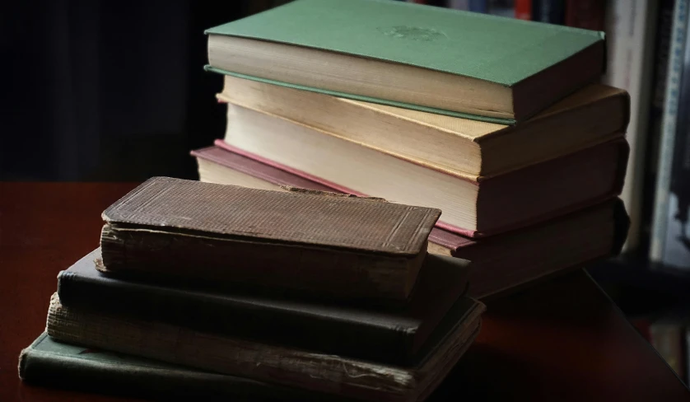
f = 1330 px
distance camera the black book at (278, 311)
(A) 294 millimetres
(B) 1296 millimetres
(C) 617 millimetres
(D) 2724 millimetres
C
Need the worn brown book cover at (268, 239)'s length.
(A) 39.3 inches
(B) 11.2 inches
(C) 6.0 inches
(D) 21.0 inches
C
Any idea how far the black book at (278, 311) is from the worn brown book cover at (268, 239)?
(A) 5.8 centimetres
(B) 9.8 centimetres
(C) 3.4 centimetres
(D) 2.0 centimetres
C
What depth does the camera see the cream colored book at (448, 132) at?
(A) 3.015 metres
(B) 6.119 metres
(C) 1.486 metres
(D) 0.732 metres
D
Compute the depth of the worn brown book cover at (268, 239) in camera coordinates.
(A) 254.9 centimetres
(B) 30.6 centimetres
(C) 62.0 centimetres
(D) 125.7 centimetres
C
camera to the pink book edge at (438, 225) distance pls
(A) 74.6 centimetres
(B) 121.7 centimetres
A
